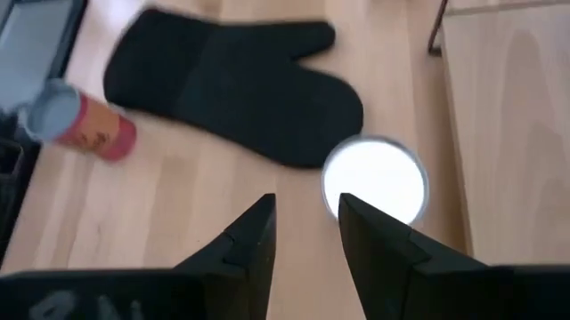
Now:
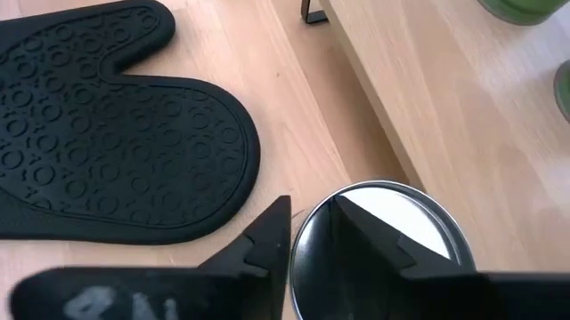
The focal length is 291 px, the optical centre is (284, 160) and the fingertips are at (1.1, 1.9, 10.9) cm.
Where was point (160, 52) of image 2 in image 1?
[320, 53]
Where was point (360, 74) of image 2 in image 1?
[447, 98]
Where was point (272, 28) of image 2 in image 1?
[401, 52]
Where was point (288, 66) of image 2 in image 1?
[402, 81]
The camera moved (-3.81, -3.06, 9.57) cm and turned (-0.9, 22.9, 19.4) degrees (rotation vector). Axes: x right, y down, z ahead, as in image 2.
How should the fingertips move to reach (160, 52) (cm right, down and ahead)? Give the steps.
In image 1: (320, 53)
Lens distortion: small
With the camera's turn undone = (320, 53) rotated by (0.9, -22.9, -19.4) degrees = (162, 56)
Disparity in y = 56 - 52 = 4 px, too small to triangulate
Estimated depth ≈ 21.4 cm
Right of the camera = (x - centre x) * depth / focal length = (160 - 284) * 21.4 / 291 = -9.1 cm
Down from the camera = (y - centre y) * depth / focal length = (52 - 160) * 21.4 / 291 = -7.9 cm
From the fingertips = (right, down, depth) - fingertips = (-9.1, -7.9, 21.4) - (1.1, 1.9, 10.9) = (-10.2, -9.8, 10.5) cm
Between the fingers? no
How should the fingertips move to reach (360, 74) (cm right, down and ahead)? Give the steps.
In image 1: (447, 98)
Lens distortion: small
With the camera's turn undone = (447, 98) rotated by (0.9, -22.9, -19.4) degrees = (292, 73)
Disparity in x = 292 - 360 = -68 px
Pixels from centre = 292 - 284 = 8 px
Depth = (focal length * move right - pixels from centre * move ahead) / disparity = (291 * (-3.81) - 8 * 9.57) / (-68) = (-1108.71 - 76.56) / (-68) = -1185.27 / (-68) = 17.4 cm
Right of the camera = (x - centre x) * depth / focal length = (360 - 284) * 17.4 / 291 = 4.5 cm
Down from the camera = (y - centre y) * depth / focal length = (74 - 160) * 17.4 / 291 = -5.1 cm
From the fingertips = (right, down, depth) - fingertips = (4.5, -5.1, 17.4) - (1.1, 1.9, 10.9) = (3.4, -7.0, 6.5) cm
Between the fingers? no
